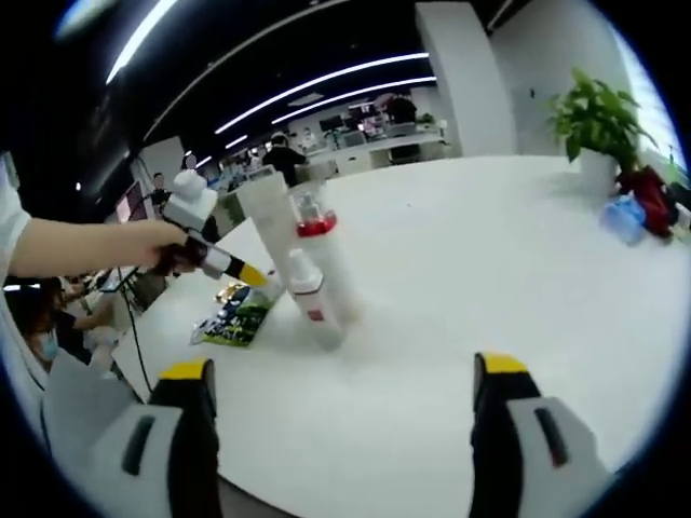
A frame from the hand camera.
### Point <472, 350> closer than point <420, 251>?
yes

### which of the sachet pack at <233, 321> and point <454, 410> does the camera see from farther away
the sachet pack at <233, 321>

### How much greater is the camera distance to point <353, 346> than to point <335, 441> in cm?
9.0 cm

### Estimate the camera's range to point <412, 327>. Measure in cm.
23.2 cm

